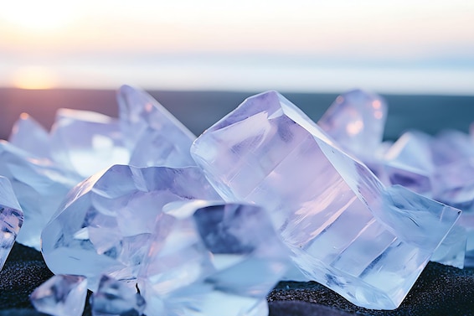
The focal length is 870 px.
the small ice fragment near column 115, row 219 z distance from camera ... 36.4 cm.
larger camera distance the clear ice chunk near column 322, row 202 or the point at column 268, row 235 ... The clear ice chunk near column 322, row 202.
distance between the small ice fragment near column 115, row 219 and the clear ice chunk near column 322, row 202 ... 8.7 cm.
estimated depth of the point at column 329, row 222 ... 36.7 cm.
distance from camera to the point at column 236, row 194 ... 37.3 cm.
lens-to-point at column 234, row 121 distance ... 37.6 cm.
